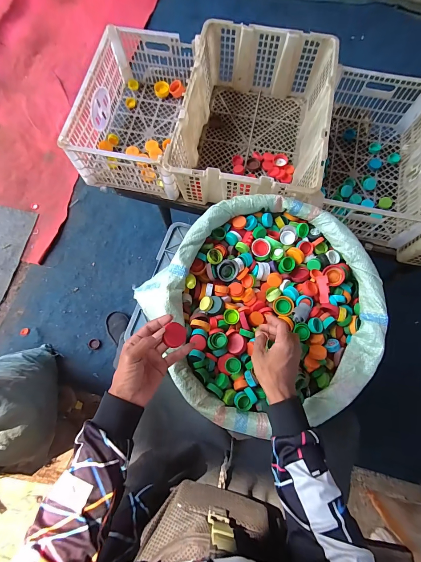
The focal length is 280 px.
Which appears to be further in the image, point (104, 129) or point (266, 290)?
point (104, 129)

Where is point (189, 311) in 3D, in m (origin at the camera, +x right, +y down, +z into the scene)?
(-0.042, 0.062, 0.574)

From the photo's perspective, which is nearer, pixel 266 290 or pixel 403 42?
pixel 266 290

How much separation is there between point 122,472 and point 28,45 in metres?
2.097

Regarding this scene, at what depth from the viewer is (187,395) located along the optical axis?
50.3 centimetres

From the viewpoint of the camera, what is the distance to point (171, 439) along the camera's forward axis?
1.744ft

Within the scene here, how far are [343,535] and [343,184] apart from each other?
756 millimetres

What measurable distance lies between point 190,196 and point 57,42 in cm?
153.7

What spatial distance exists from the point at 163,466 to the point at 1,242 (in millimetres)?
1306

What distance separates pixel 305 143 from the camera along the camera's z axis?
805 millimetres

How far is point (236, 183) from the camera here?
25.03 inches

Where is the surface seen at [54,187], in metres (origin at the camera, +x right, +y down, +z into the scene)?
(-0.762, -0.454, 1.363)

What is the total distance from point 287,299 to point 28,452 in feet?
2.220

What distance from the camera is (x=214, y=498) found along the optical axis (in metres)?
0.405

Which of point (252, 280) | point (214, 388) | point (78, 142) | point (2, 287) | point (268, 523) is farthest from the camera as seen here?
point (2, 287)

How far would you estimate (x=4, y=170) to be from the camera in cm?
138.2

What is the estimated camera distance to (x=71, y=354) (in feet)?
3.750

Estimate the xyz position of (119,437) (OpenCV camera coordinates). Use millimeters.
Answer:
(-124, 213, 380)

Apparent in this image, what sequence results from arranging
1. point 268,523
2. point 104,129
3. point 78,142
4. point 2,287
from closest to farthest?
point 268,523 → point 78,142 → point 104,129 → point 2,287

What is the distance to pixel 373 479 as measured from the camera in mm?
1035

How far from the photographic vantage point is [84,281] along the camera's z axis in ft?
4.048

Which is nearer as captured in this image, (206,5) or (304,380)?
(304,380)

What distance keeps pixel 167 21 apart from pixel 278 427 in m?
2.055
